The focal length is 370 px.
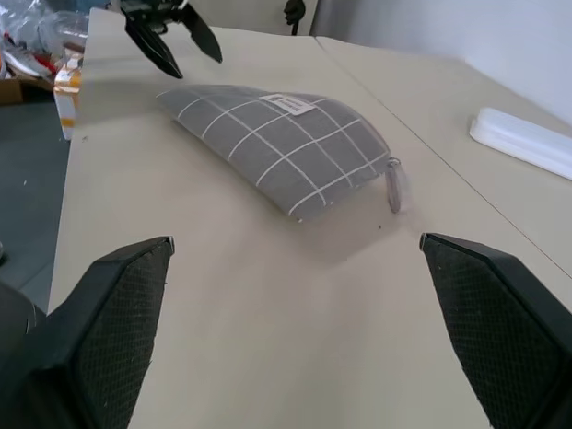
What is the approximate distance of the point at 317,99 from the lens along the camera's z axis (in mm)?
345

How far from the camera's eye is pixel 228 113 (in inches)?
12.64

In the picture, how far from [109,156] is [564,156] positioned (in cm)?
56.8

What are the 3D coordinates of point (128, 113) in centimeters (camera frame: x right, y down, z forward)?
(-17.1, -11.0, 39.2)

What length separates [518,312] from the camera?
0.211 ft

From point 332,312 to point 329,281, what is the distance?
1.03 inches

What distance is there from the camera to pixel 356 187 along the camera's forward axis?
0.937 ft

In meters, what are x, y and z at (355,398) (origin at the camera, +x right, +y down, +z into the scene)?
(0.039, 0.103, 0.201)

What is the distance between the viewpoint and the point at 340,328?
9.28 inches

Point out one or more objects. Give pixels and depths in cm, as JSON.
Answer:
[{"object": "pouch", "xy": [280, 143], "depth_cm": 29.1}]

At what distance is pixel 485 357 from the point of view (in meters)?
0.07

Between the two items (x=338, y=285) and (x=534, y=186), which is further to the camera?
(x=534, y=186)

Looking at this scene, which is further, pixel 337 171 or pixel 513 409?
pixel 337 171

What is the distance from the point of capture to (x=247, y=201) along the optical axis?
312 mm

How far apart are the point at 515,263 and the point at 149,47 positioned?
39.4cm

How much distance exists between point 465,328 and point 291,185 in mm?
199

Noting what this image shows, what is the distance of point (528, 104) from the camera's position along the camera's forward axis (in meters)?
0.74

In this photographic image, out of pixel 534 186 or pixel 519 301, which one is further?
pixel 534 186
